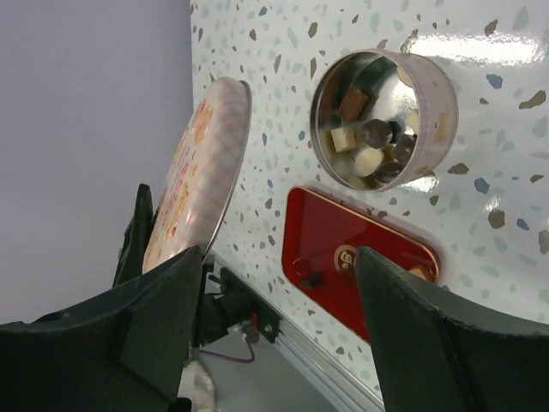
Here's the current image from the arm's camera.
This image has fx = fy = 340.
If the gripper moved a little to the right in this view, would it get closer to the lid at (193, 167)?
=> No
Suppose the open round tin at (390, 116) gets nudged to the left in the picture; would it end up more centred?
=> Yes
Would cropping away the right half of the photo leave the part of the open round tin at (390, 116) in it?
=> No
